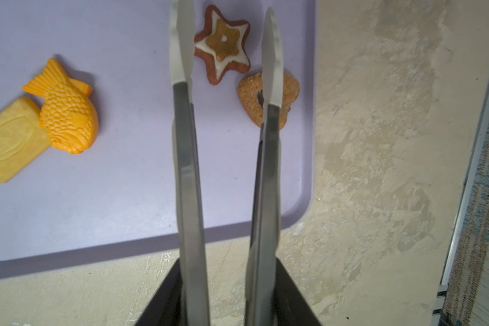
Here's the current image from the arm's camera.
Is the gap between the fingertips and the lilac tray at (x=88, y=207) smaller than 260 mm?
Yes
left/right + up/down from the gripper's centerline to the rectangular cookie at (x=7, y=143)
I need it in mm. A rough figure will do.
left: 164; up: 22
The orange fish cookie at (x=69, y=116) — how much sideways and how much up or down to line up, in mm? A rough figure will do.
left: 114; up: 40
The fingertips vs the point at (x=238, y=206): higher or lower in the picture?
Lower
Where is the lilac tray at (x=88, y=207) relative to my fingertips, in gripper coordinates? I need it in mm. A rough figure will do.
left: 123; down: 36; forward: 83
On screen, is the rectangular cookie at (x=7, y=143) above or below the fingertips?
Above
